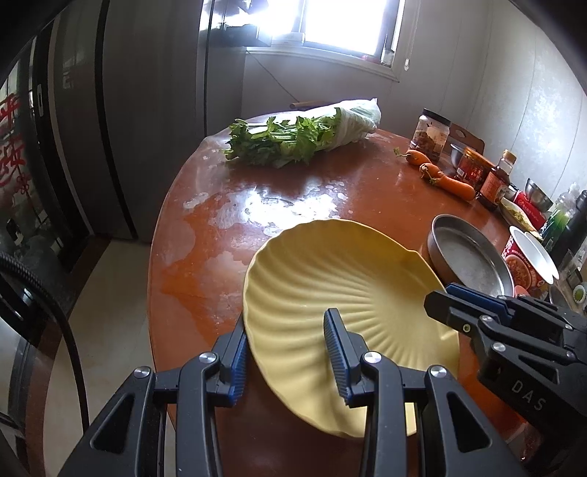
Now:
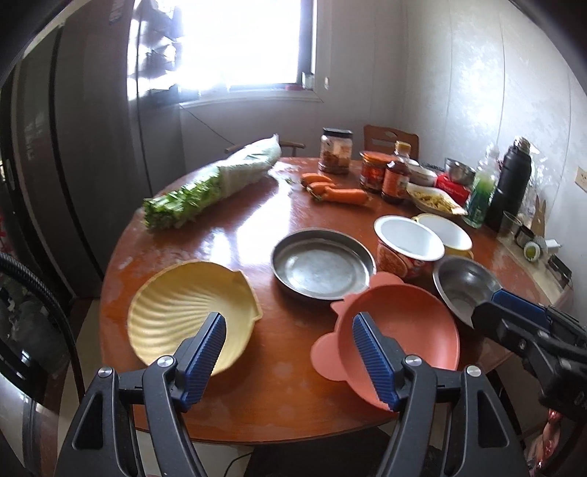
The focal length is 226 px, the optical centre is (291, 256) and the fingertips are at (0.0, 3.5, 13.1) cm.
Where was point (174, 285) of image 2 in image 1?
[319, 247]
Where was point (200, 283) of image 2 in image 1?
[355, 253]
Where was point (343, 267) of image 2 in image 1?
[483, 270]
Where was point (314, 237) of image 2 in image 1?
[454, 227]
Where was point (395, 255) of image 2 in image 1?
[527, 270]
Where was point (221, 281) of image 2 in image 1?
[382, 259]
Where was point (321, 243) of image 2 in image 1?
[460, 236]
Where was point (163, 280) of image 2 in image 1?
[304, 236]
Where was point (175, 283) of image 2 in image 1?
[321, 244]
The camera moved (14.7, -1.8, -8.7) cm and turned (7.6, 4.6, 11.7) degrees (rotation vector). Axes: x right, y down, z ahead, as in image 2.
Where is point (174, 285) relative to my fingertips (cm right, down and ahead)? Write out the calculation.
In image 1: (319, 247)
Lens distortion: too large to triangulate
Depth by eye ≈ 24.7 cm
Right of the camera ≈ -14.3 cm
Down from the camera ≈ 3.5 cm
Offset = (right, down, depth) - fingertips = (-14.3, 3.5, 24.7) - (0.0, 3.5, 13.1) = (-14.3, 0.0, 11.6) cm
If I closed now, would that point be between the fingertips? no
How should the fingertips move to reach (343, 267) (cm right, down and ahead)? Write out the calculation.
In image 1: (483, 270)
Lens distortion: too large to triangulate
Depth by eye ≈ 30.8 cm
Right of the camera ≈ 7.3 cm
Down from the camera ≈ 1.5 cm
Offset = (right, down, depth) - fingertips = (7.3, 1.5, 30.8) - (0.0, 3.5, 13.1) = (7.3, -2.0, 17.7) cm
If I closed now, would that point be between the fingertips? no
